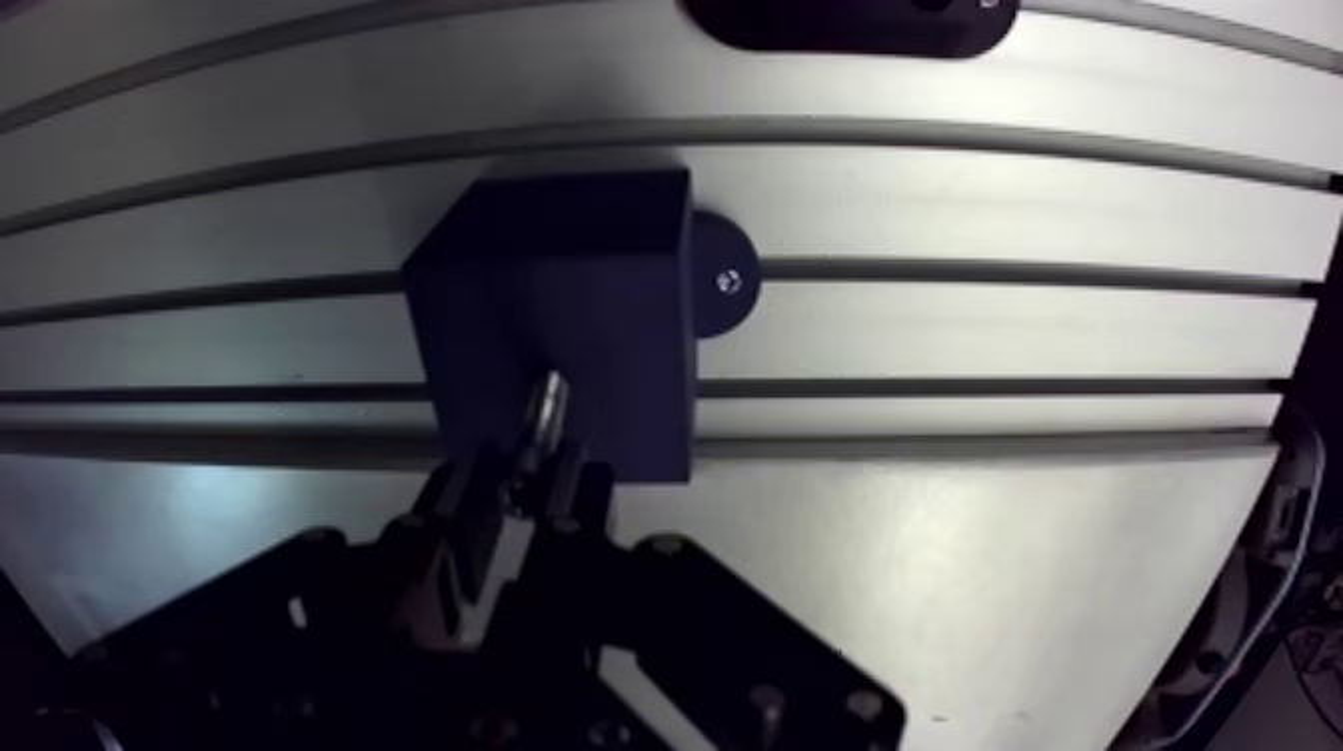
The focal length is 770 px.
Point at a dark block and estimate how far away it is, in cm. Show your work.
Position in the image: (548, 270)
Edge pixels: (416, 332), (689, 325)
Apparent span = √((689 − 416)² + (332 − 325)²) = 273 px
Actual span ≈ 7.4 cm
Depth = focal length × actual span / apparent span = 770 × 7.4 / 273 = 20.9 cm
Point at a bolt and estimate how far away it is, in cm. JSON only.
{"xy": [730, 278], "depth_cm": 25.1}
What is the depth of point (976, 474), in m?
0.30
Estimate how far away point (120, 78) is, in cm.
23.0
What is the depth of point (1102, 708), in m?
0.39
